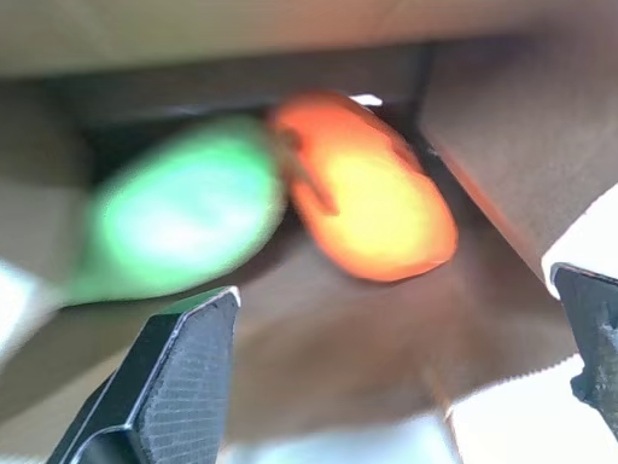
### In this frame rotated by 180 degrees, is the orange toy at <367, 203> to the left or right of the green toy at <179, 219>?
Left

### Should the camera pan left to bring the green toy at <179, 219> to the centre of the shot?
Yes

